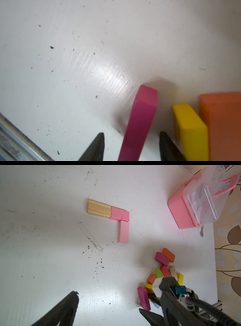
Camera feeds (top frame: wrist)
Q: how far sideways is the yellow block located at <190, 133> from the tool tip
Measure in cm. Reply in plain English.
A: The side offset from the fingertips to the yellow block located at <190, 133> works out to 3.7 cm to the right.
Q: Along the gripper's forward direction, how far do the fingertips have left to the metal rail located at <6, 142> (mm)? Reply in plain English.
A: The axial distance from the jaws to the metal rail located at <6, 142> is 33 mm.
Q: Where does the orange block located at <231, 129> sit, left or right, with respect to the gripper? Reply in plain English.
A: To center on the orange block located at <231, 129>, the arm must translate right.
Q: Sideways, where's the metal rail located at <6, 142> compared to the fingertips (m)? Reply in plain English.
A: The TCP must translate sideways to align with the metal rail located at <6, 142>, by 0.173 m to the left.
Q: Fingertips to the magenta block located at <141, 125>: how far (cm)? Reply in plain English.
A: The gap from the gripper tips to the magenta block located at <141, 125> is around 3.0 cm.
